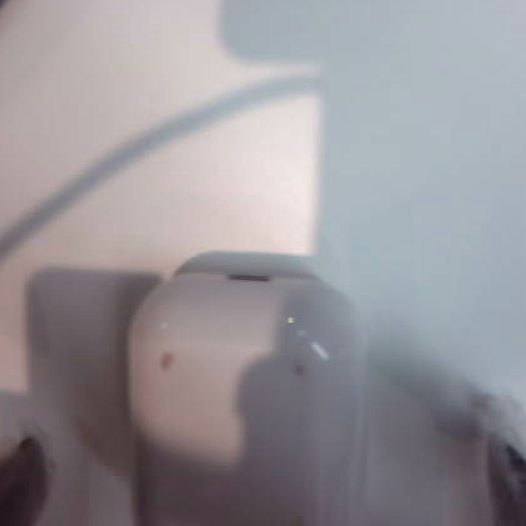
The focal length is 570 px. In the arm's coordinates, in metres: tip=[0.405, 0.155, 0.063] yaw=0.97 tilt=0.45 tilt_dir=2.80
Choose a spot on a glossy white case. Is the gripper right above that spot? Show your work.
Glossy white case: at (245, 382)
Going straight down, the gripper lands at: (266, 440)
Offset right in the image ≈ -0.003 m
Offset up in the image ≈ 0.010 m
Image right, in the arm's axes = (cos(yaw), sin(yaw)) = (cos(0.97), sin(0.97)) = (0.565, 0.825)
Image up, in the arm's axes = (-sin(yaw), cos(yaw)) = (-0.825, 0.565)
Move = offset right × image right + offset up × image up = -0.003 × (0.565, 0.825) + 0.010 × (-0.825, 0.565) = (-0.010, 0.003) m
Goal = tip + move = (0.405, 0.155) + (-0.010, 0.003) = (0.395, 0.158) m
Distance to move = √((-0.010)² + 0.003²) = 0.010 m
Lined up (within 0.02 m)? 0.010 < 0.02, so yes
